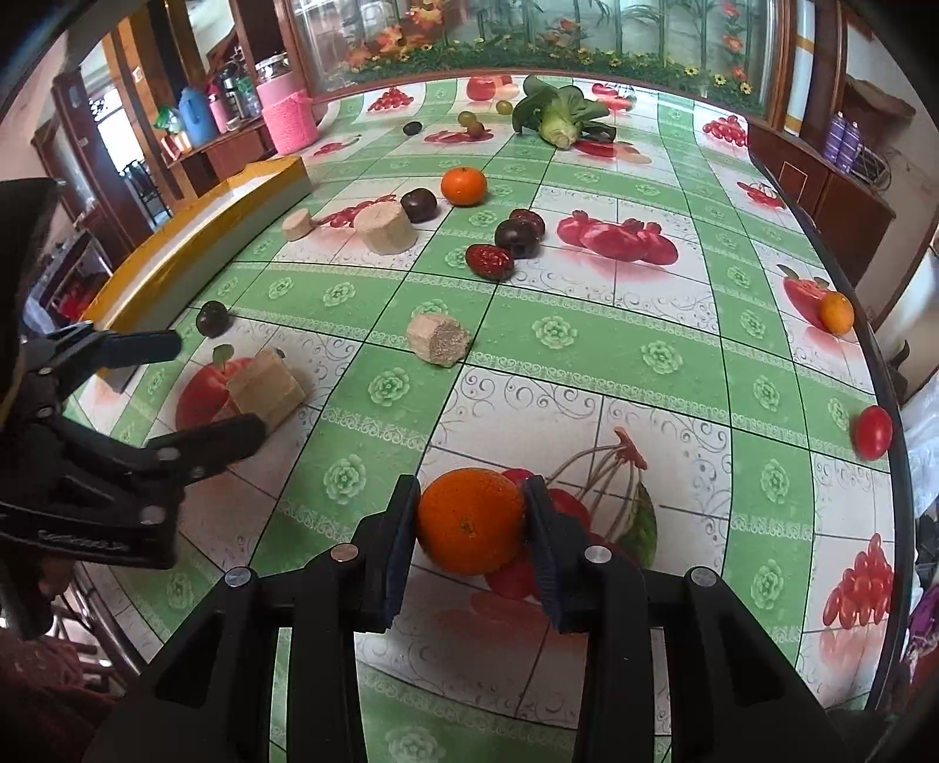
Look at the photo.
I'm curious how wide the orange is. [centimetres] No need to be exact. Reply in plain English.

The physical width of the orange comes out to 3 cm.

distance from camera to the orange, in centimetres? No need to be exact. Reply in plain English.

In camera coordinates, the orange has a depth of 9 cm.

